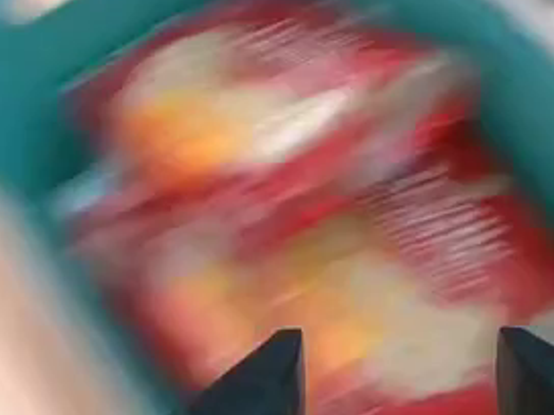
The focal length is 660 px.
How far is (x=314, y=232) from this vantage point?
0.242 metres

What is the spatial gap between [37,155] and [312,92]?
0.502 feet

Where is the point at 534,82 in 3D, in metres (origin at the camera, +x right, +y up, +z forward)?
(0.086, 0.042, 0.214)

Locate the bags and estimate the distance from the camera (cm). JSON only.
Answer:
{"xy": [308, 257], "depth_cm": 24.1}

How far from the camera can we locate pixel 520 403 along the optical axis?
0.295 ft

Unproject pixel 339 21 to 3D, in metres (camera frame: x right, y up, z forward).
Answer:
(0.025, 0.074, 0.263)

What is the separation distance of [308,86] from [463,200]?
0.069 m

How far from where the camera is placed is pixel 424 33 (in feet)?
0.798

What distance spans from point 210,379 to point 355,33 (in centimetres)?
14.2

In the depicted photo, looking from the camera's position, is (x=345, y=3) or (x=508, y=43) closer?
(x=508, y=43)

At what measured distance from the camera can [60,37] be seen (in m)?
0.300

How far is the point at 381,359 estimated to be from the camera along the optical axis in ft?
0.731

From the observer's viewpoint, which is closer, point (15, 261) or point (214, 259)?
point (214, 259)

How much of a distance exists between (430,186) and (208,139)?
83 millimetres

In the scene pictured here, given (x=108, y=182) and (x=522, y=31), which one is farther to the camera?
(x=108, y=182)

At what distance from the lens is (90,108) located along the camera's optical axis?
0.948 ft

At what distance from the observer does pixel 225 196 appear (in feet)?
0.797

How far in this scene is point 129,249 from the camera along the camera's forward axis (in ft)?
0.881
